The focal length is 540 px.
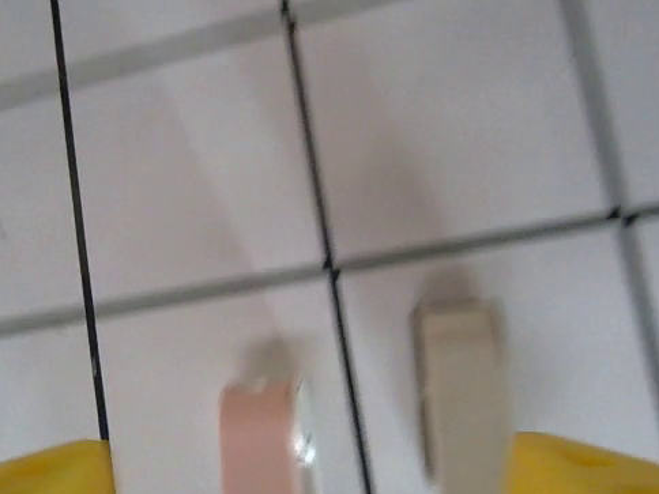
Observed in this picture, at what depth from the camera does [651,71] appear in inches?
7.54

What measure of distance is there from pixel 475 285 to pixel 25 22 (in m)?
0.219

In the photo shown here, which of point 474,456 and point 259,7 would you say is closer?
point 474,456

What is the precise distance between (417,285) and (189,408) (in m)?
0.097

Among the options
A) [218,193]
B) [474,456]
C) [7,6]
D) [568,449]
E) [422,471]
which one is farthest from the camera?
[7,6]

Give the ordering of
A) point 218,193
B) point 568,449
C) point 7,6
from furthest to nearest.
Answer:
point 7,6 > point 218,193 > point 568,449

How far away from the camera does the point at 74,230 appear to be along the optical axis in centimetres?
21.5

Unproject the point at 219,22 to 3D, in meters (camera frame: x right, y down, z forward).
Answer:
(-0.044, -0.090, 0.216)

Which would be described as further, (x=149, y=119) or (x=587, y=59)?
(x=149, y=119)

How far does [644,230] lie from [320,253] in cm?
11.0

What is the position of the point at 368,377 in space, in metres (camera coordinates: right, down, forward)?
(0.014, 0.047, 0.193)

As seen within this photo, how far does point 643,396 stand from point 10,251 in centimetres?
24.6

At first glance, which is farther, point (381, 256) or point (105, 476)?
point (381, 256)

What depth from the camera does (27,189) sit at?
0.220 metres

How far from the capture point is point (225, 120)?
0.693ft

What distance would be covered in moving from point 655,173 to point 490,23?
0.253 feet

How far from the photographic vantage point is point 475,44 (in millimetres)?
201

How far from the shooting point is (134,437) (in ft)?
0.662

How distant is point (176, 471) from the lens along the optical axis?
198 millimetres

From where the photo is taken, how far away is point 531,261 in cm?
19.0

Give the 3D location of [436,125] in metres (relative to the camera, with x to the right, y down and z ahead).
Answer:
(0.038, -0.044, 0.200)

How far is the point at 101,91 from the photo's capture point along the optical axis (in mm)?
220

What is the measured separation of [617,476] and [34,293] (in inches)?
8.45
